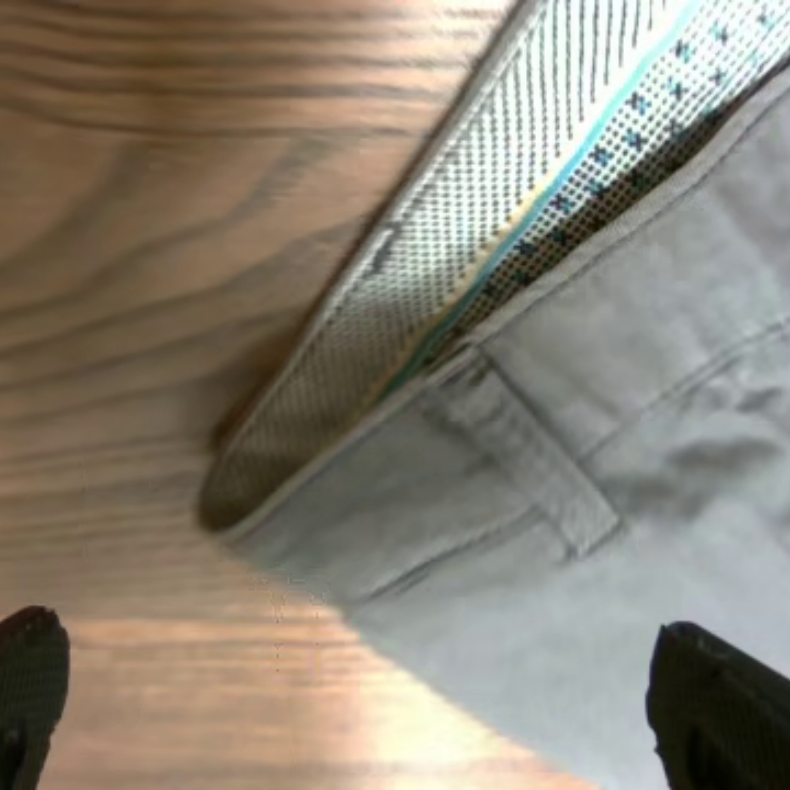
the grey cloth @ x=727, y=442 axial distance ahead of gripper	71 mm
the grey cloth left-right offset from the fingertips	84 mm to the right
